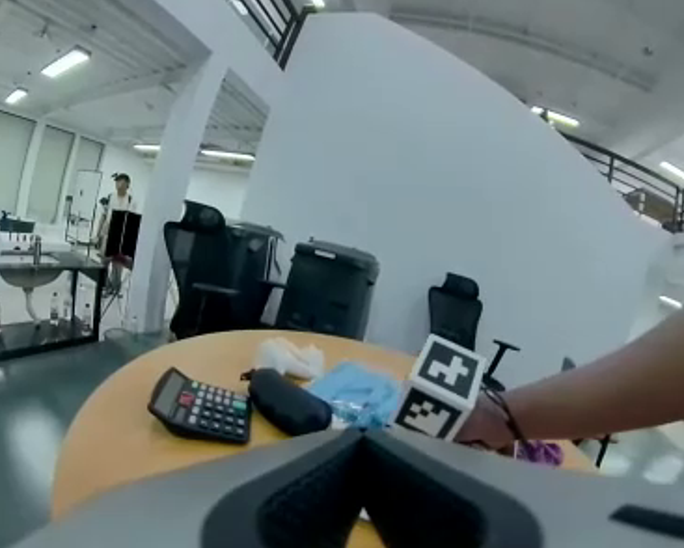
Operator: I want to know how far point column 334, row 122 is from the camera. I need it in meters. Digits only.
Robot: 2.59
Operator: Based on this photo, what's the distance between point column 224, row 250 and point column 334, row 301 in meters? Digits only.
Robot: 0.80
Operator: What is the distance between the camera and point column 148, row 237 in meters? Digits only.
Robot: 2.01
Operator: What depth does the camera see point column 300, row 187 at in meters? Digits only.
Robot: 2.66
Operator: Tell me how far into the scene point column 390, row 254 sits, measured from the camera. I need it in meters. Digits only.
Robot: 2.39
